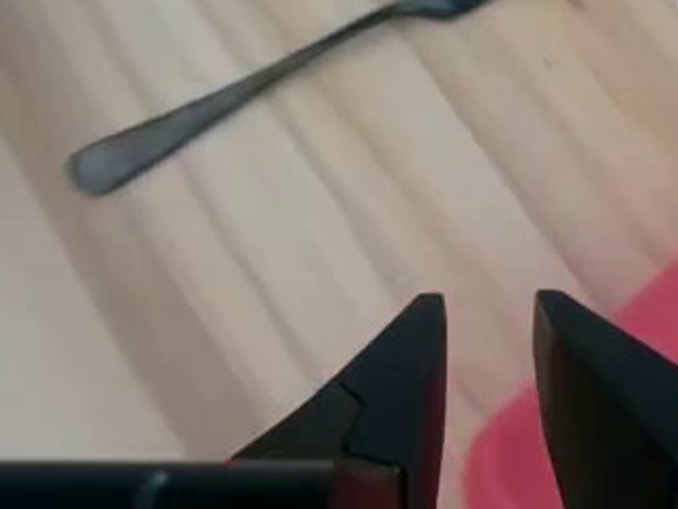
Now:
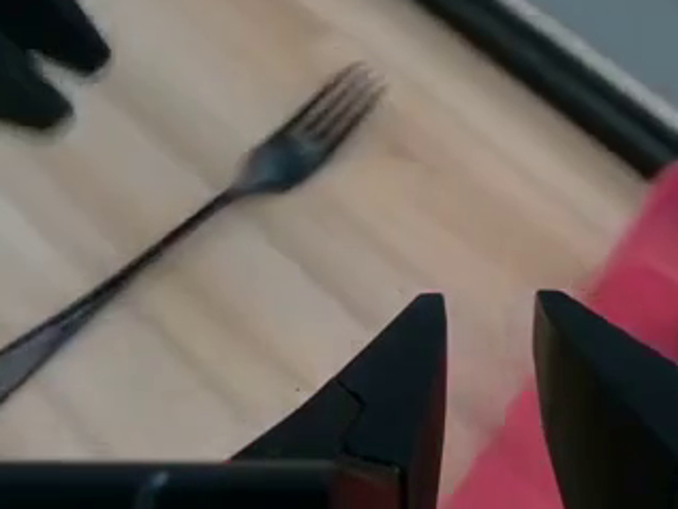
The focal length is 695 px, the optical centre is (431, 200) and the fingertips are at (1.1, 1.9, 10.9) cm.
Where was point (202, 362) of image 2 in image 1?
[334, 177]
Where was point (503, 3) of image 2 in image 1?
out of view
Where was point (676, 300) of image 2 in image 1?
out of view
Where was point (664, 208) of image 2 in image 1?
out of view
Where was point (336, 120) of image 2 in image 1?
out of view
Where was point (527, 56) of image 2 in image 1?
out of view
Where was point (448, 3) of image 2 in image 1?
out of view
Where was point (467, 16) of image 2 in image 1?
out of view
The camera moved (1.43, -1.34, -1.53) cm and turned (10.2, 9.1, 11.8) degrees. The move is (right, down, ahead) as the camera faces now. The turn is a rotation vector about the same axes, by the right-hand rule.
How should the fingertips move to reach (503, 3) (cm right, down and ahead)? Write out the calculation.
Match in image 1: out of view, so can't triangulate
Depth by eye ≈ 32.4 cm
Right of the camera = (x - centre x) · depth / focal length = (503 - 431) · 32.4 / 695 = 3.4 cm
Down from the camera = (y - centre y) · depth / focal length = (3 - 200) · 32.4 / 695 = -9.2 cm
From the fingertips = (right, down, depth) - fingertips = (3.4, -9.2, 32.4) - (1.1, 1.9, 10.9) = (2.3, -11.1, 21.5) cm
Between the fingers? no
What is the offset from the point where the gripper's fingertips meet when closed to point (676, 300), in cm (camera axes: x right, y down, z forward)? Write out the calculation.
Match in image 1: out of view, so can't triangulate
Depth by eye ≈ 28.2 cm
Right of the camera = (x - centre x) · depth / focal length = (676 - 431) · 28.2 / 695 = 9.9 cm
Down from the camera = (y - centre y) · depth / focal length = (300 - 200) · 28.2 / 695 = 4.1 cm
From the fingertips = (right, down, depth) - fingertips = (9.9, 4.1, 28.2) - (1.1, 1.9, 10.9) = (8.8, 2.2, 17.3) cm
Between the fingers? no
